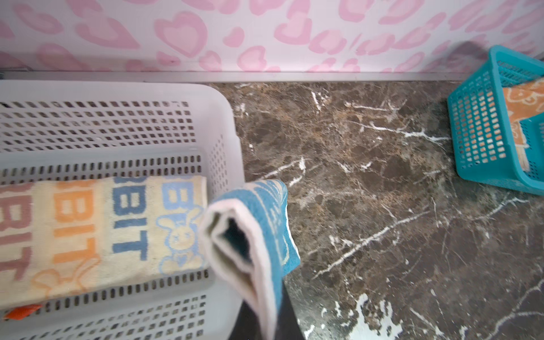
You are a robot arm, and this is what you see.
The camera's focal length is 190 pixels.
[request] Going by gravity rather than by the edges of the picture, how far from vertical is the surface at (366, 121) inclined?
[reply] 90 degrees.
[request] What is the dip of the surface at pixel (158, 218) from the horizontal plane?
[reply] 3 degrees.
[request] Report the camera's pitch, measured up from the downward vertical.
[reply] 19 degrees.
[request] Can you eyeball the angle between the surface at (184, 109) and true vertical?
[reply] 15 degrees.
